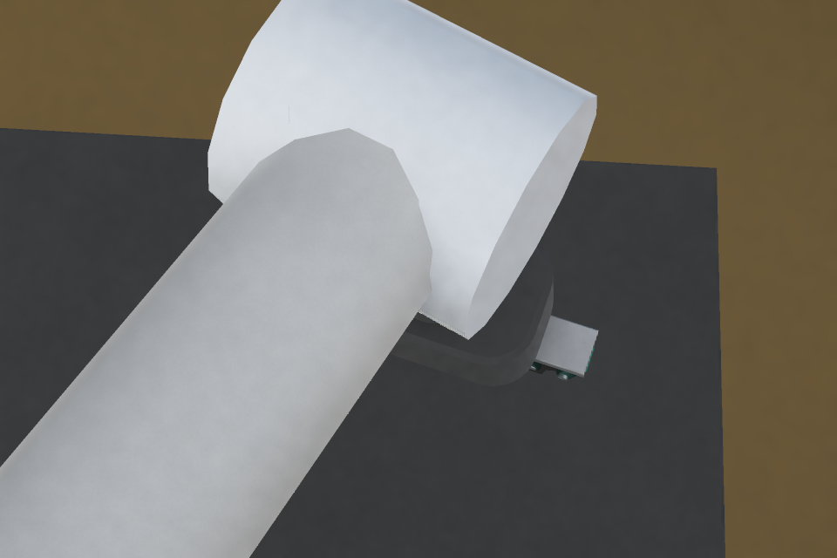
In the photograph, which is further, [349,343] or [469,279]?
[469,279]

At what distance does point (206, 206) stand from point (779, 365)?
906mm

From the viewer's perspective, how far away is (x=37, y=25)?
1.67 metres

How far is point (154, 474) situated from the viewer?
329 millimetres

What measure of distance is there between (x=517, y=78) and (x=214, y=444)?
0.470 feet

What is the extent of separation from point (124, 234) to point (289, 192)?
0.41m

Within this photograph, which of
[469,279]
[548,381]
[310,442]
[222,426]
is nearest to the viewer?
[222,426]

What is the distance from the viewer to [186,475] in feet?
1.09

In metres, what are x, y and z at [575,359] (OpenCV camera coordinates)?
(0.068, 0.035, 0.599)

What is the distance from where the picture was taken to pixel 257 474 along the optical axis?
34.6cm

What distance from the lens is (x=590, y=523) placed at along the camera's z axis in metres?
0.71

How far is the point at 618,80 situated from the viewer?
5.403 feet

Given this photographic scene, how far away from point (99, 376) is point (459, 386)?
0.41 meters

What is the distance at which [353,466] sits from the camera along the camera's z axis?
0.72 meters

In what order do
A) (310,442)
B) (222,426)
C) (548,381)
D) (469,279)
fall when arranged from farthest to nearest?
1. (548,381)
2. (469,279)
3. (310,442)
4. (222,426)

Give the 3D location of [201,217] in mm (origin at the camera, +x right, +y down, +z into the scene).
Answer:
(-122, -35, 777)

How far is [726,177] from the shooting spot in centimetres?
159.9

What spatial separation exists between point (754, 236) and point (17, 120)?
0.87 m

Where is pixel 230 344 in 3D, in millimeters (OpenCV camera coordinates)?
(-48, 17, 351)

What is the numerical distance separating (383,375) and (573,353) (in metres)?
0.17

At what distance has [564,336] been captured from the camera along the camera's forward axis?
1.976 ft

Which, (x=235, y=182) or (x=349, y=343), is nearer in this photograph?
(x=349, y=343)

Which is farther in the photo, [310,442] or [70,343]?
[70,343]
